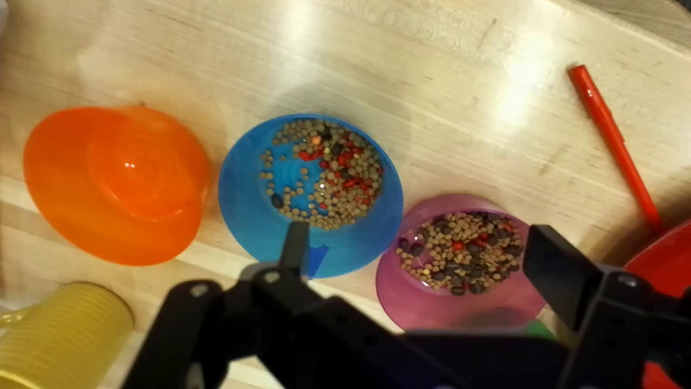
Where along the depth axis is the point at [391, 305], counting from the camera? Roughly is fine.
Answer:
around 30 centimeters
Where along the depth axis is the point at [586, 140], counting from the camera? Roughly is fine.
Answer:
around 27 centimeters
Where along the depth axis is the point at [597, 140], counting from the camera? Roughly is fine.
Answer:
around 27 centimeters
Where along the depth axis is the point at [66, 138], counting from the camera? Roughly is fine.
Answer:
around 27 centimeters
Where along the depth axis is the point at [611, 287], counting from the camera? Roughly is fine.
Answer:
around 11 centimeters
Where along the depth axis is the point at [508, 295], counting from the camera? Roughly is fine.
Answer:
around 31 centimeters
